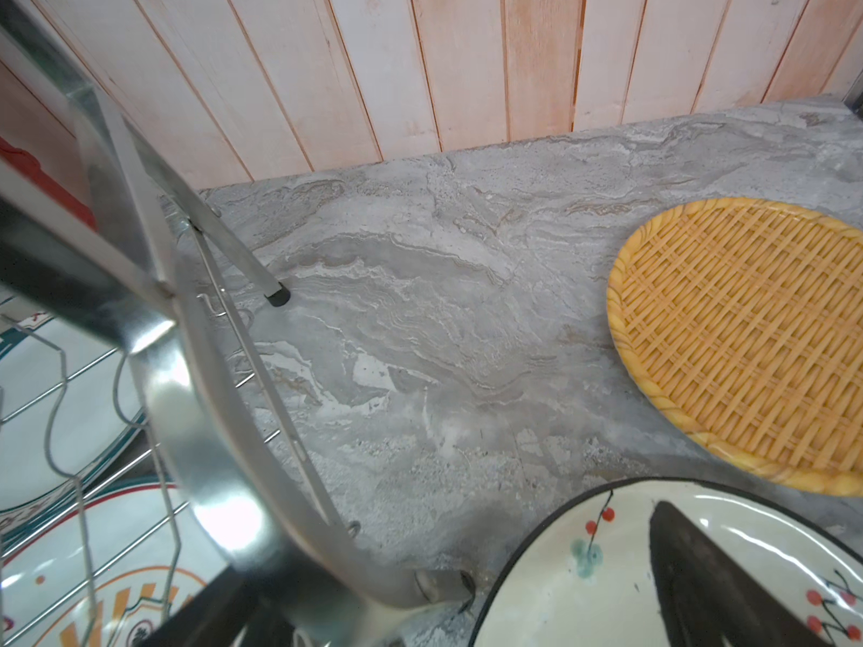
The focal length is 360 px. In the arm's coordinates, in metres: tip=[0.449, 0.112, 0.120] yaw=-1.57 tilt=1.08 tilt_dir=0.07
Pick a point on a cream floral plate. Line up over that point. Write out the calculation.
Cream floral plate: pixel (603, 559)
Going straight down, the gripper lands at: (505, 554)
Gap right in the image: about 0.046 m
Gap up in the image: about -0.003 m
Image right, in the arm's axes = (cos(yaw), sin(yaw)) = (cos(-1.57), sin(-1.57)) = (0.001, -1.000)
Image up, in the arm's axes = (-sin(yaw), cos(yaw)) = (1.000, 0.001)
Move = gap right * image right + gap up * image up = 0.046 * (0.001, -1.000) + (-0.003) * (1.000, 0.001) = (-0.003, -0.046) m
Goal = tip + move = (0.449, 0.112) + (-0.003, -0.046) = (0.446, 0.066) m
Distance to move = sqrt((-0.003)^2 + (-0.046)^2) = 0.046 m
Already lined up (within 0.02 m)? 0.046 >= 0.02, so no
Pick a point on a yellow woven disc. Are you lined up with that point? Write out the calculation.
Yellow woven disc: pixel (788, 348)
Going straight down, the gripper lands at: (505, 554)
Gap right in the image: about 0.169 m
Gap up in the image: about 0.092 m
Image right, in the arm's axes = (cos(yaw), sin(yaw)) = (cos(-1.57), sin(-1.57)) = (0.001, -1.000)
Image up, in the arm's axes = (-sin(yaw), cos(yaw)) = (1.000, 0.001)
Move = gap right * image right + gap up * image up = 0.169 * (0.001, -1.000) + 0.092 * (1.000, 0.001) = (0.092, -0.169) m
Goal = tip + move = (0.449, 0.112) + (0.092, -0.169) = (0.541, -0.057) m
Distance to move = sqrt(0.092^2 + (-0.169)^2) = 0.192 m
Lined up (within 0.02 m)? 0.192 >= 0.02, so no
